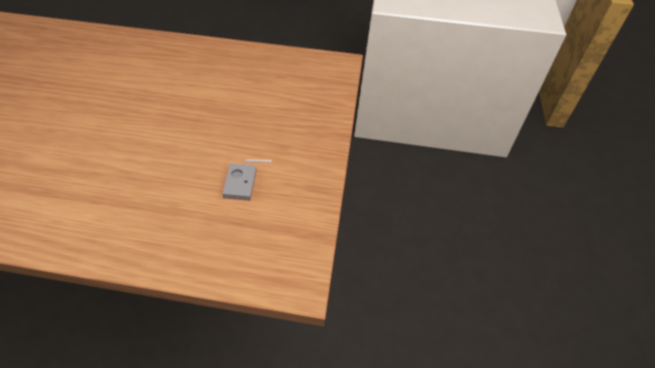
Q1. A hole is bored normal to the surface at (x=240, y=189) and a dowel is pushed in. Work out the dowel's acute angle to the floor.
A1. 89°

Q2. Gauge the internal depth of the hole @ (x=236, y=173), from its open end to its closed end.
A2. 0.7cm

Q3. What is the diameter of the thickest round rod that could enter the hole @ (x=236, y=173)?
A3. 2.2cm

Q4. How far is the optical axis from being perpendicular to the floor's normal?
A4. 51°

